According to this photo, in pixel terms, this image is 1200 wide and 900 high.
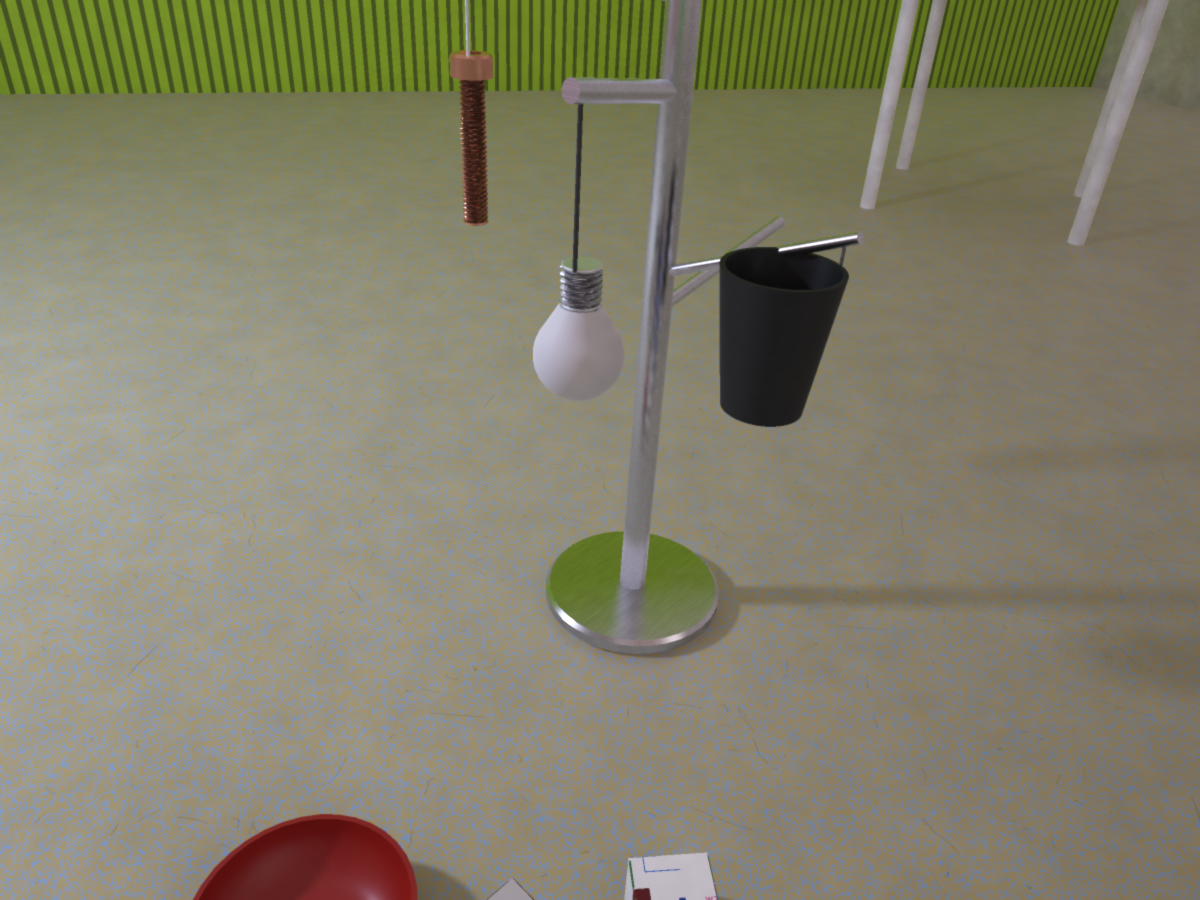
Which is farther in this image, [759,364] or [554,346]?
[554,346]

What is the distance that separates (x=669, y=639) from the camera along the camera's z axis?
657 mm

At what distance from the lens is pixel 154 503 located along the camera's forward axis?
0.79 m

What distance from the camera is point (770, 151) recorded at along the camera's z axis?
210.8 cm

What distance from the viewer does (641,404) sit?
0.61m

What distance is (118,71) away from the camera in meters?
2.29

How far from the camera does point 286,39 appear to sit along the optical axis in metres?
2.37

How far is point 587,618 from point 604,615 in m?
0.01

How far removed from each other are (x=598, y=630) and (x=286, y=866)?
26.2 cm

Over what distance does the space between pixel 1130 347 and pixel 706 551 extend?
0.80m

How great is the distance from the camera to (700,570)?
726mm

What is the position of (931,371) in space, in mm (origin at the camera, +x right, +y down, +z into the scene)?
(419, -99, 1106)

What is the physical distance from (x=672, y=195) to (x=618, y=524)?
0.35 meters

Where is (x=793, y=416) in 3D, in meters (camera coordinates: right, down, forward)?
(0.111, -0.019, 0.502)

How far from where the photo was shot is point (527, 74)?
2.62m

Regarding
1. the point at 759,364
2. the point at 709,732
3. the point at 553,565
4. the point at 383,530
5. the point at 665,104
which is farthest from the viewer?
the point at 383,530

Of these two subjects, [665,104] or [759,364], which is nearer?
[759,364]
